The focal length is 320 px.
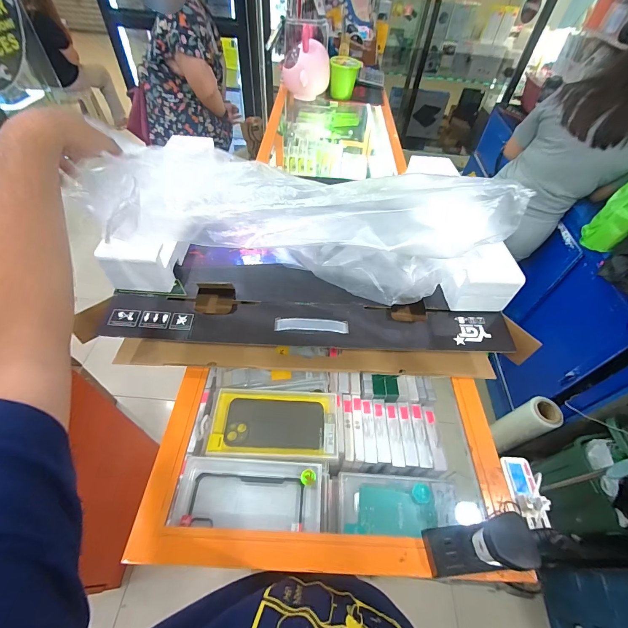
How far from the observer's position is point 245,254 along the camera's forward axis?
1.859ft

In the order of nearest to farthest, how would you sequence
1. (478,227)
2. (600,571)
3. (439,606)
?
1. (478,227)
2. (600,571)
3. (439,606)

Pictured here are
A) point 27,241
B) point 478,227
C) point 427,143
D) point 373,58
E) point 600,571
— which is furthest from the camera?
point 427,143

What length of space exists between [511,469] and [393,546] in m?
0.199

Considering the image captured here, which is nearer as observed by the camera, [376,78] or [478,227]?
[478,227]

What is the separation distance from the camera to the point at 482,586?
124.0 cm

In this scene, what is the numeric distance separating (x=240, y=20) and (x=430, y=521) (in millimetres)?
2599

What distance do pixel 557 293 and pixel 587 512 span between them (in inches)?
31.94

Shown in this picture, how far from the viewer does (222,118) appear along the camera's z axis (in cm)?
165.8

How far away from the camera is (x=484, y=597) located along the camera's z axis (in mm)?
1232

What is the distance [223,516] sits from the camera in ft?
1.332

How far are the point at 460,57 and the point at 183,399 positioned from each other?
9.210 feet

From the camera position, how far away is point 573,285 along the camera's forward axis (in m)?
1.251

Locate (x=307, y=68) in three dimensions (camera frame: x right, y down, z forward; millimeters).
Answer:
(-23, -931, 1203)

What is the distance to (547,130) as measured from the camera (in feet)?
3.721

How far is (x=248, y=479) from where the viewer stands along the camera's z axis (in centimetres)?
43.7

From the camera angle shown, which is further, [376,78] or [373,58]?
[373,58]

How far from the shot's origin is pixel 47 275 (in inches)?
10.63

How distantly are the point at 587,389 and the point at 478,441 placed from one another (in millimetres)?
1041

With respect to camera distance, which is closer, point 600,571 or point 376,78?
point 600,571

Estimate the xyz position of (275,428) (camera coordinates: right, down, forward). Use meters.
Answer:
(-0.059, 0.174, 0.484)

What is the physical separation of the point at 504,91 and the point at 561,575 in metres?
2.619

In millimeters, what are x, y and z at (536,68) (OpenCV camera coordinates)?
(1417, -1564, 2014)
